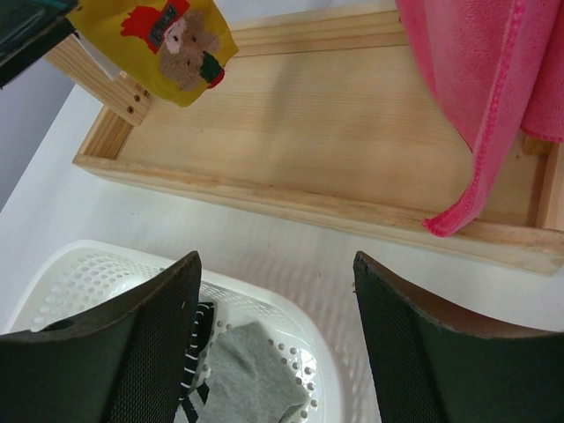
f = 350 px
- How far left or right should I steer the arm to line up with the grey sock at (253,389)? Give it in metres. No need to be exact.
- Left 0.02 m
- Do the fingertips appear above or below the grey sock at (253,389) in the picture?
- Above
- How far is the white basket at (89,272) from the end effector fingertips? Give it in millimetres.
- Roughly 323 mm
